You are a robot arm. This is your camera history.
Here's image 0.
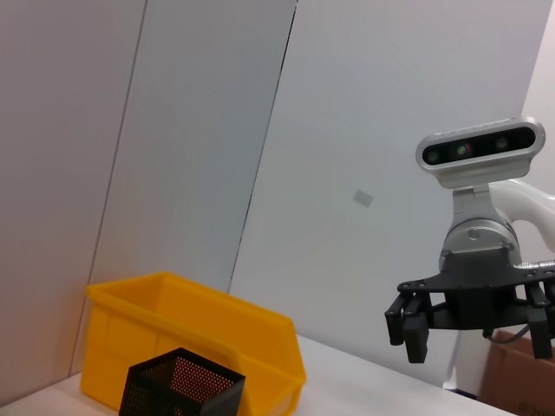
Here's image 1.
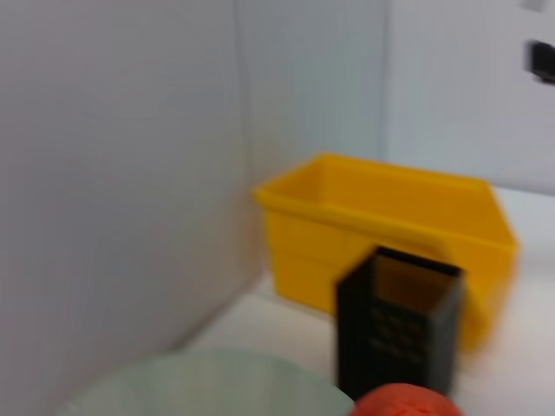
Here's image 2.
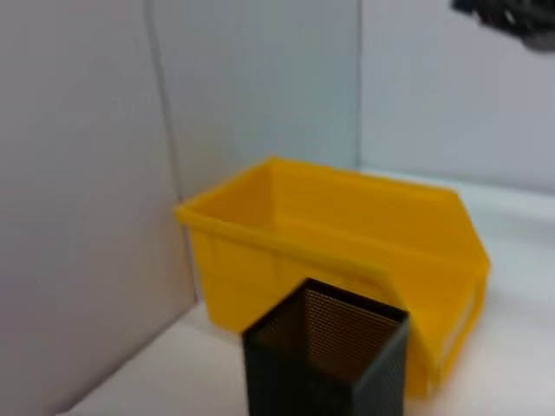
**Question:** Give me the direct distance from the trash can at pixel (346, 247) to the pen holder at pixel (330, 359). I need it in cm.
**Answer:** 16.1

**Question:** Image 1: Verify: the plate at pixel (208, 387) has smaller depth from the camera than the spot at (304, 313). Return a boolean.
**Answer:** true

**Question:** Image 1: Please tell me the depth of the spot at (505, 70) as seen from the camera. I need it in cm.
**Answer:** 75.3

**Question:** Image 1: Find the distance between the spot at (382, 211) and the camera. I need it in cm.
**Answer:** 57.4

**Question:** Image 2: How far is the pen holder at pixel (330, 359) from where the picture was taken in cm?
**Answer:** 35.0

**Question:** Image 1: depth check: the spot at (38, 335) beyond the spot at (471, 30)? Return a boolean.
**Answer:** false

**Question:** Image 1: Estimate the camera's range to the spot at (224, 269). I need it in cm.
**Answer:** 52.5

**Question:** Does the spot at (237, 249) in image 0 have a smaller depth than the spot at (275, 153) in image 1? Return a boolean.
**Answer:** false

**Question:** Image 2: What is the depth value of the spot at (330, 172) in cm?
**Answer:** 47.7

